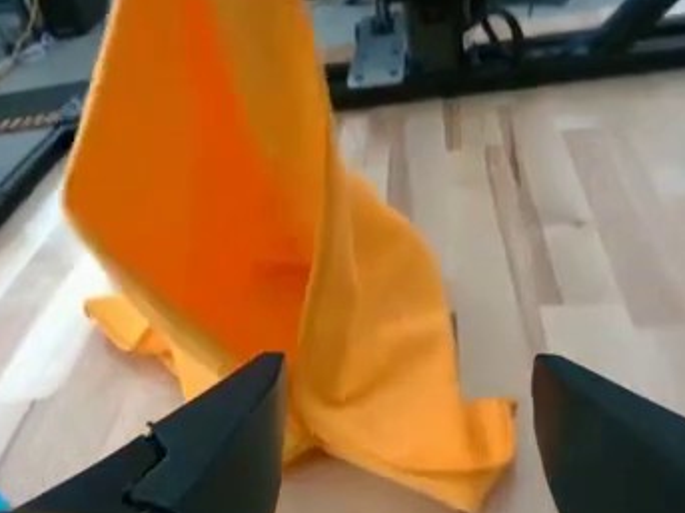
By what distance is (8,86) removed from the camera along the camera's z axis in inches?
146.45

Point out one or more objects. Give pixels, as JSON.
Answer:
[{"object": "orange towel", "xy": [246, 244]}]

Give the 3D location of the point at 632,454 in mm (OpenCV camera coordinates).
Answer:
(33, 23, 73)

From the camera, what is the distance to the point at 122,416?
0.336 m

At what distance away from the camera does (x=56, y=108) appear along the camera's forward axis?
328.1cm

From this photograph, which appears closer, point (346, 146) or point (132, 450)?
point (132, 450)

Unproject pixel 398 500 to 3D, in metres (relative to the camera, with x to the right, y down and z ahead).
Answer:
(0.023, 0.101, 0.266)

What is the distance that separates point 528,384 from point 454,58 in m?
0.340

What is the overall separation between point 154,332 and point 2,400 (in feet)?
0.302

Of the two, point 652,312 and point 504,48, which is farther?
point 504,48

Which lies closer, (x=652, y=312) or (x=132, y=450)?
(x=132, y=450)

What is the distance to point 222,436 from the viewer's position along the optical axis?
7.4 cm

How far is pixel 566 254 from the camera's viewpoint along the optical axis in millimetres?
370

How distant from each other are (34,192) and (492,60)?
1.363 feet

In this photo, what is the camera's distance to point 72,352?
386 millimetres

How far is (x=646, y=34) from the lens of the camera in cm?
53.6

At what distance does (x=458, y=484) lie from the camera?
25.6 centimetres

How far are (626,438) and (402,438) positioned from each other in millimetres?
201
